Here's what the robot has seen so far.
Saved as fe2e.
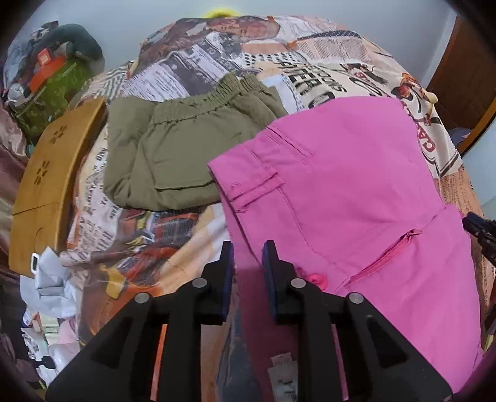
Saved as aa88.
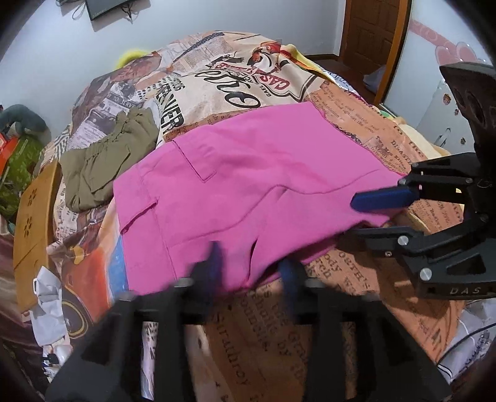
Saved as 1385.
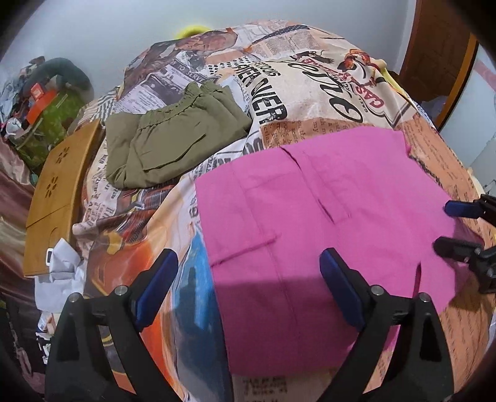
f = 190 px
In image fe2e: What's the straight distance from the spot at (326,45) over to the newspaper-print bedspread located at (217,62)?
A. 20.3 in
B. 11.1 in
B
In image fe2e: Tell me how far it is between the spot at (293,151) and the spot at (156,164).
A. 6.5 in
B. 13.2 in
A
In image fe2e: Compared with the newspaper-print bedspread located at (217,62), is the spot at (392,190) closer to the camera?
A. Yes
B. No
A
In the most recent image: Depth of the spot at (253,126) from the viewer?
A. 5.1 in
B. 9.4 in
B
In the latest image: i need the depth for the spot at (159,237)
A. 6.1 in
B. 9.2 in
B
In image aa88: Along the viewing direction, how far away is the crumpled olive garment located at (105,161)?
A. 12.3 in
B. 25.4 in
A
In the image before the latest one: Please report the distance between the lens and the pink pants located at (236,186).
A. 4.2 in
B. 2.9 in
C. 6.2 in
C
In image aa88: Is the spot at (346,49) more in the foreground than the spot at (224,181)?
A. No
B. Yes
A
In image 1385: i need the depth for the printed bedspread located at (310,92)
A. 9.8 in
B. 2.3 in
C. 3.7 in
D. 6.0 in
A
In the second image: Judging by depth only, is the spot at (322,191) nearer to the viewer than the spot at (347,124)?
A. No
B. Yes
B
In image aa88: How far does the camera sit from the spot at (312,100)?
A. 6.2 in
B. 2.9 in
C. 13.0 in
C
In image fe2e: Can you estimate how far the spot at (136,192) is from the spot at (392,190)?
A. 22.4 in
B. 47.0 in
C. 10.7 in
C
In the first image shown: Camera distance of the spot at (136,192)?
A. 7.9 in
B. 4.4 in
A
